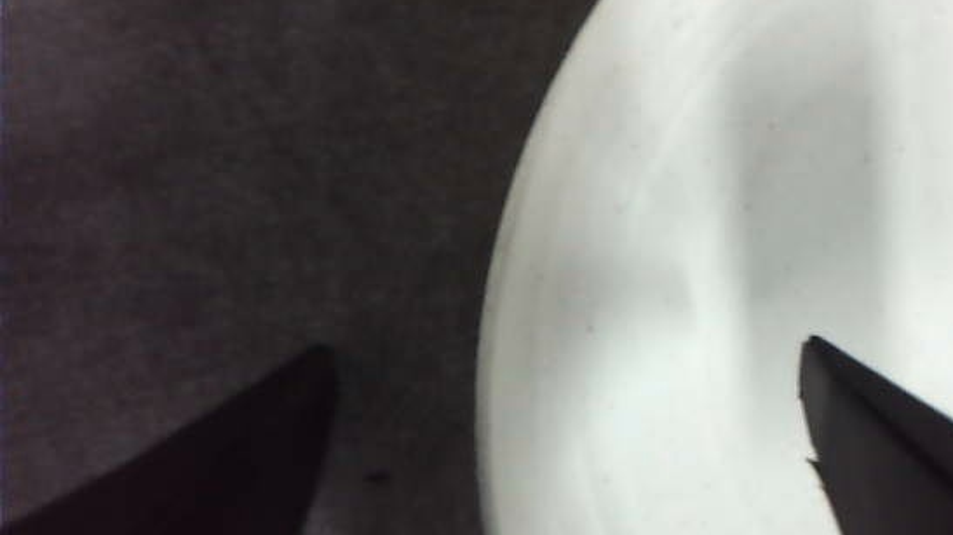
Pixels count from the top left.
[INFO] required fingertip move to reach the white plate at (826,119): Right 0.05m / up 0.03m / forward 0.03m
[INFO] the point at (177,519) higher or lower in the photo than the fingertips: Lower
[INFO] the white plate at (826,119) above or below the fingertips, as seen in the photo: Above
